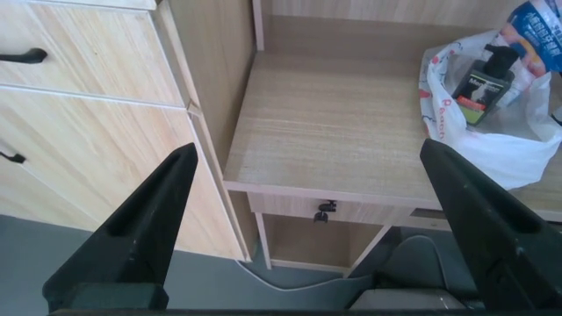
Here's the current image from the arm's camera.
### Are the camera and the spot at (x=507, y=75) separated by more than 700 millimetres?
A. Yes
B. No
B

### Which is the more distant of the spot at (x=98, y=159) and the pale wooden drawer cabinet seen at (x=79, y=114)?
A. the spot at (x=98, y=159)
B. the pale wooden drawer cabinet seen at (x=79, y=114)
A

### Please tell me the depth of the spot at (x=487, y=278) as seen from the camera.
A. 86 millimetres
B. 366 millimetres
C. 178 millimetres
A

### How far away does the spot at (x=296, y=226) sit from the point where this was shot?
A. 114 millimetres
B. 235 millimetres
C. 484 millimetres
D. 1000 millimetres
D

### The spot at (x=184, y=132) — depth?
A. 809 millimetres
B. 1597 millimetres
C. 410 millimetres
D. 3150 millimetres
C

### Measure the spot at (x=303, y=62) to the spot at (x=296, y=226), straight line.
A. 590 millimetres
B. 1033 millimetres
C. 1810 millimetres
A

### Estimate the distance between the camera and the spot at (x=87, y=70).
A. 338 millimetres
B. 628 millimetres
A

